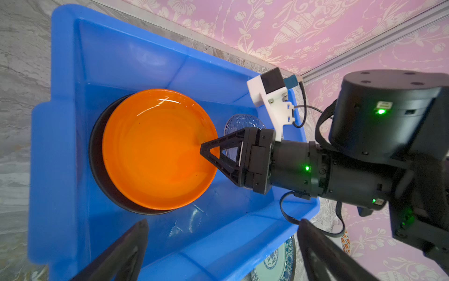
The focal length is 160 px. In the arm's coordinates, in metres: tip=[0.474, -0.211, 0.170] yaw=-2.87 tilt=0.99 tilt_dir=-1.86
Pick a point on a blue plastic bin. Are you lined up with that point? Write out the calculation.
Blue plastic bin: pixel (63, 122)
Going straight down, the gripper lands at: (154, 212)
Offset right in the picture ≈ -0.086 m
Offset up in the picture ≈ 0.061 m
Picture right, in the arm's axes = (cos(yaw), sin(yaw)) = (cos(-2.87), sin(-2.87)) = (-0.963, -0.268)
Picture up, in the arm's axes = (-sin(yaw), cos(yaw)) = (0.268, -0.963)
Move = offset right × picture right + offset up × picture up = -0.086 × (-0.963, -0.268) + 0.061 × (0.268, -0.963) = (0.099, -0.036) m
New position = tip + move = (0.474, -0.211) + (0.099, -0.036) = (0.573, -0.247) m
Length of the move = √(0.099² + (-0.036)²) = 0.105 m
Lined up (within 0.02 m)? 0.105 ≥ 0.02, so no
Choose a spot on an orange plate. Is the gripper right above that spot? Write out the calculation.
Orange plate: pixel (155, 150)
Going straight down, the gripper lands at: (154, 212)
Offset right in the picture ≈ -0.005 m
Offset up in the picture ≈ 0.070 m
Picture right, in the arm's axes = (cos(yaw), sin(yaw)) = (cos(-2.87), sin(-2.87)) = (-0.963, -0.268)
Picture up, in the arm's axes = (-sin(yaw), cos(yaw)) = (0.268, -0.963)
Move = offset right × picture right + offset up × picture up = -0.005 × (-0.963, -0.268) + 0.070 × (0.268, -0.963) = (0.024, -0.066) m
New position = tip + move = (0.474, -0.211) + (0.024, -0.066) = (0.498, -0.277) m
Length of the move = √(0.024² + (-0.066)²) = 0.070 m
Lined up (within 0.02 m)? 0.070 ≥ 0.02, so no
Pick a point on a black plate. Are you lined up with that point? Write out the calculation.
Black plate: pixel (97, 167)
Going straight down, the gripper lands at: (154, 212)
Offset right in the picture ≈ -0.062 m
Offset up in the picture ≈ 0.043 m
Picture right, in the arm's axes = (cos(yaw), sin(yaw)) = (cos(-2.87), sin(-2.87)) = (-0.963, -0.268)
Picture up, in the arm's axes = (-sin(yaw), cos(yaw)) = (0.268, -0.963)
Move = offset right × picture right + offset up × picture up = -0.062 × (-0.963, -0.268) + 0.043 × (0.268, -0.963) = (0.071, -0.025) m
New position = tip + move = (0.474, -0.211) + (0.071, -0.025) = (0.545, -0.236) m
Length of the move = √(0.071² + (-0.025)²) = 0.075 m
Lined up (within 0.02 m)? 0.075 ≥ 0.02, so no
